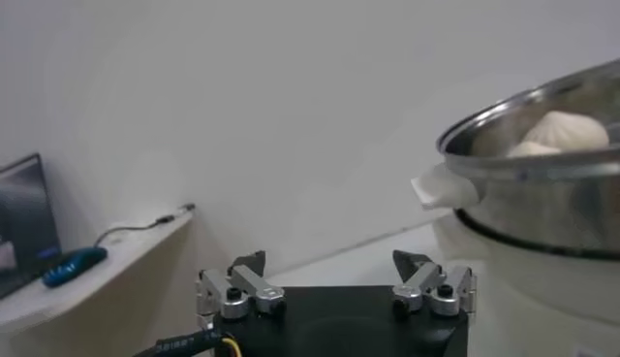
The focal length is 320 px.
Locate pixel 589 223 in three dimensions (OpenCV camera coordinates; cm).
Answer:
(16.8, 2.5, 19.2)

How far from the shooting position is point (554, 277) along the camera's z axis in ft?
0.748

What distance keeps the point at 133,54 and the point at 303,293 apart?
2.148 ft

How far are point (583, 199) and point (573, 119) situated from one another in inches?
7.52

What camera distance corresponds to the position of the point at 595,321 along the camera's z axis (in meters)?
0.221

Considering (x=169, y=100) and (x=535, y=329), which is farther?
(x=169, y=100)

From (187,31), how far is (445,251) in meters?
0.594

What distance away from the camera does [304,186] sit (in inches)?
25.98

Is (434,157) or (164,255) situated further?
(164,255)

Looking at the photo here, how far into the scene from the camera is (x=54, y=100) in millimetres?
658

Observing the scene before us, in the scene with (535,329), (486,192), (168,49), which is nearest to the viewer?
(486,192)

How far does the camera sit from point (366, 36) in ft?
1.900

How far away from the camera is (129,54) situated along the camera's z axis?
62.6 centimetres

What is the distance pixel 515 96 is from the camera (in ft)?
1.260

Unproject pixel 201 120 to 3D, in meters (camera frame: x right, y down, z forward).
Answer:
(-0.228, -0.123, 0.646)

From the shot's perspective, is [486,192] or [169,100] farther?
[169,100]

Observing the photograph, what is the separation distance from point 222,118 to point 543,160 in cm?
56.5

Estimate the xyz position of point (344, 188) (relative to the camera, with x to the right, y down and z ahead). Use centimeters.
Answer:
(6.4, 1.5, 65.3)

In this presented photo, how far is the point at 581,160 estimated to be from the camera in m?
0.180

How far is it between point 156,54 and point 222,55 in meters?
0.134

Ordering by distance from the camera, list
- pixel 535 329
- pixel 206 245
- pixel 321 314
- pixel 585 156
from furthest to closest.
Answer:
pixel 206 245
pixel 535 329
pixel 585 156
pixel 321 314

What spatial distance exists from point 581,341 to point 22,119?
960 mm

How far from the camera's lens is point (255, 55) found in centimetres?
60.7
